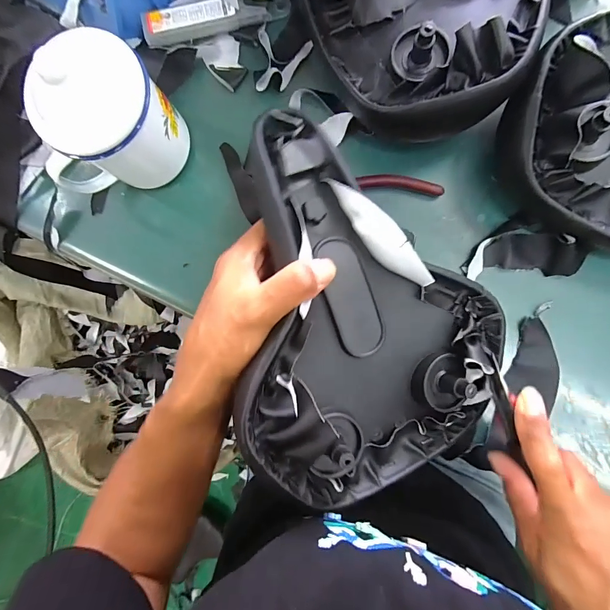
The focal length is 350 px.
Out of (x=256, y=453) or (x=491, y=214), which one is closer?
(x=256, y=453)

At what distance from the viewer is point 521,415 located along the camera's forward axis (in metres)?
0.215

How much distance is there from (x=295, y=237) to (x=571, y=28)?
222 mm

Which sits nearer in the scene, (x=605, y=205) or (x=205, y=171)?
(x=605, y=205)

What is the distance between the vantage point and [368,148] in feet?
0.986

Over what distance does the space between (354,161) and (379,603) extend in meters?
0.303

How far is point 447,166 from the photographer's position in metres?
0.292

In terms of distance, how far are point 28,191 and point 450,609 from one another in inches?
18.05

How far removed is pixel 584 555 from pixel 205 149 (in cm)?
39.6

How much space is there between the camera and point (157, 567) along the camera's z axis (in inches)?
9.85

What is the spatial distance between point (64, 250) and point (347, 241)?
0.282 m

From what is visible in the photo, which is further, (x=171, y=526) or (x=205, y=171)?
(x=205, y=171)

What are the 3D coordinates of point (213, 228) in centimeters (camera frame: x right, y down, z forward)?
(-9.0, -7.5, 34.5)

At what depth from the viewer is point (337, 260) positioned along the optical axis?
21.8cm

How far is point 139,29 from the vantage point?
0.998 feet

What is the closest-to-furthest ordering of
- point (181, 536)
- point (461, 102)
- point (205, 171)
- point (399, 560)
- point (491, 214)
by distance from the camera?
point (399, 560), point (461, 102), point (181, 536), point (491, 214), point (205, 171)

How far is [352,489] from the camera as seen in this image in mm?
235

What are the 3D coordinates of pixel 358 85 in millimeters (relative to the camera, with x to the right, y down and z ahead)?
(39, -160, 257)

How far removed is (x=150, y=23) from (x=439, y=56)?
242 mm

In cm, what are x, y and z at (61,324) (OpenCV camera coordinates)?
(-50.8, 4.0, 73.2)

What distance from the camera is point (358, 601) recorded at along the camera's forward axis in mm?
172

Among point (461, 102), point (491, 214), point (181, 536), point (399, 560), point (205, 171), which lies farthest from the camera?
point (205, 171)

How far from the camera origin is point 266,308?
0.603ft
